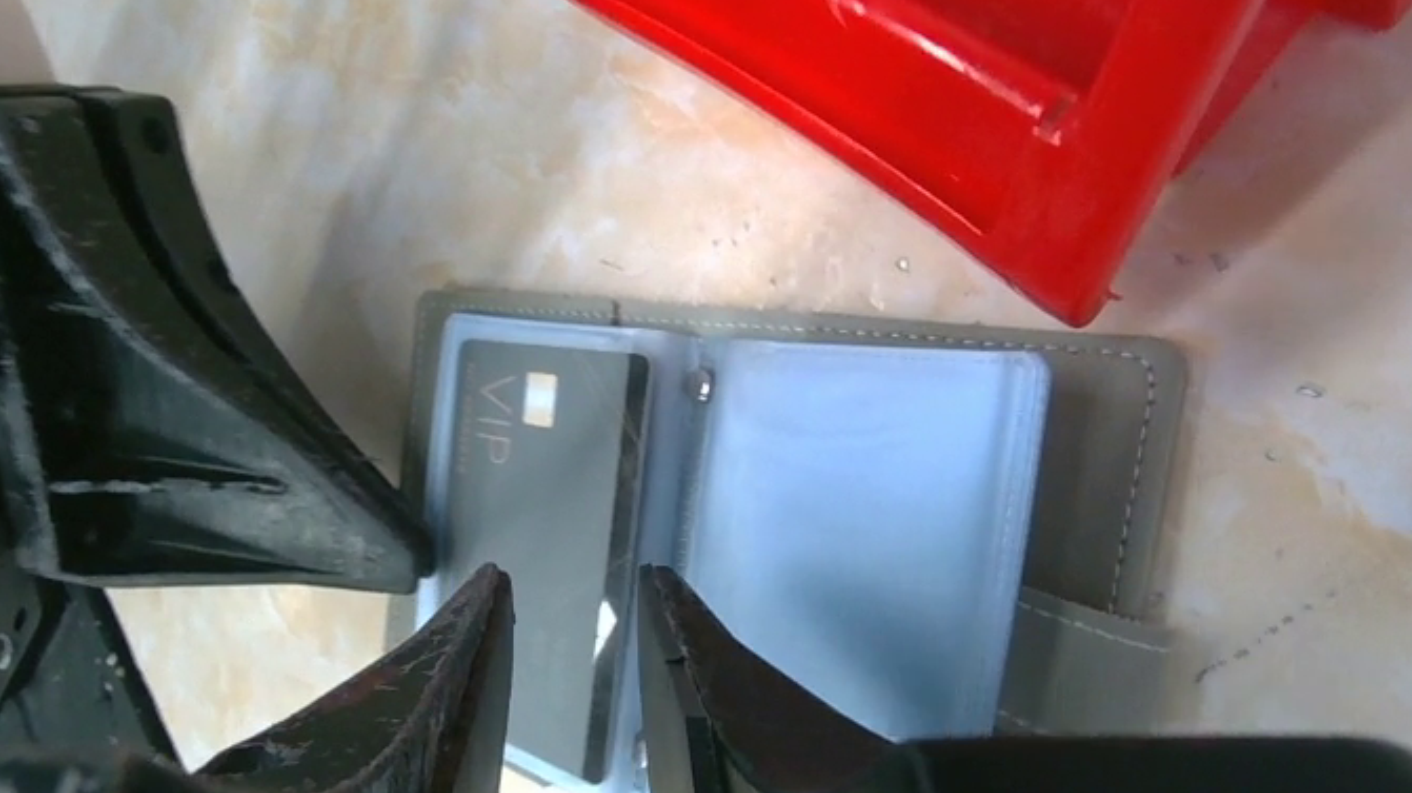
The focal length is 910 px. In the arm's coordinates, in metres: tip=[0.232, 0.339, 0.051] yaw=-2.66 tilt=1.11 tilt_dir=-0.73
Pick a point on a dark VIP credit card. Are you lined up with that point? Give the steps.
Dark VIP credit card: pixel (548, 417)
Where the gripper would land if lowered vertically: (692, 579)
Gap right in the image ≈ -0.024 m
Gap up in the image ≈ 0.033 m
Image right, in the arm's axes = (cos(yaw), sin(yaw)) = (cos(-2.66), sin(-2.66)) = (-0.886, -0.463)
Image up, in the arm's axes = (-sin(yaw), cos(yaw)) = (0.463, -0.886)
Move = gap right × image right + gap up × image up = -0.024 × (-0.886, -0.463) + 0.033 × (0.463, -0.886) = (0.037, -0.018) m
Goal = tip + move = (0.232, 0.339) + (0.037, -0.018) = (0.269, 0.321) m
Distance to move = √(0.037² + (-0.018)²) = 0.041 m
Lined up (within 0.02 m)? 0.041 ≥ 0.02, so no
